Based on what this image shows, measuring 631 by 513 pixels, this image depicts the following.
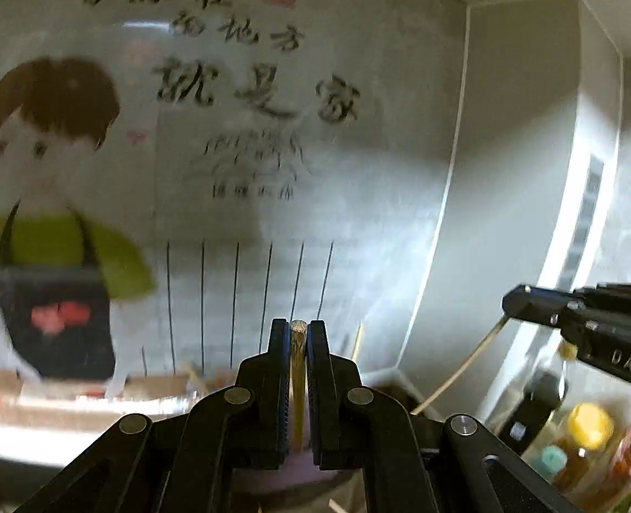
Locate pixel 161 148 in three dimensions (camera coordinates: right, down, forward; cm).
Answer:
(-15.7, -11.0, 30.6)

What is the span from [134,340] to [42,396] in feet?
0.658

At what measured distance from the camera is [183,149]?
316mm

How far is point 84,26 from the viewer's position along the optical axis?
21.6 centimetres

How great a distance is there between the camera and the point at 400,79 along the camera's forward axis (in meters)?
0.380

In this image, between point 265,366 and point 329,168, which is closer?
point 265,366

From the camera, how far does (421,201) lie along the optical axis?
47.0cm

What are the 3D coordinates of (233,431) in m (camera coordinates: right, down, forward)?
(-0.019, 0.042, 0.071)

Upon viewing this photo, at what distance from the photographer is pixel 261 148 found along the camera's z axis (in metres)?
0.350

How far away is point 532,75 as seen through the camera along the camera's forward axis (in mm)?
314

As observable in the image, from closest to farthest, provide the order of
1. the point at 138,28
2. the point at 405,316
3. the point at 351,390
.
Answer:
the point at 351,390 → the point at 138,28 → the point at 405,316

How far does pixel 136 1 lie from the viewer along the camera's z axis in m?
0.228

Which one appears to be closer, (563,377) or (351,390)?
(351,390)

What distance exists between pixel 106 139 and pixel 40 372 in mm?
336

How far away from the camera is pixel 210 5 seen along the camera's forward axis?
0.261 metres

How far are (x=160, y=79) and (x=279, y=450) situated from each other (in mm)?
337

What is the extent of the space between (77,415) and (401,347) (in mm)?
557

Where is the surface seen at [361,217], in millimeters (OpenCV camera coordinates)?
(61, -51, 438)

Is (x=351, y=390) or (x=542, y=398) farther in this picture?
(x=542, y=398)

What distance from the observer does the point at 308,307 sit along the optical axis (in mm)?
463

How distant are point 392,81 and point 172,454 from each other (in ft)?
1.416

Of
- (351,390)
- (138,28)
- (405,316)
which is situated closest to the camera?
(351,390)

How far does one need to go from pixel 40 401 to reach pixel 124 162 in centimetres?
38.5
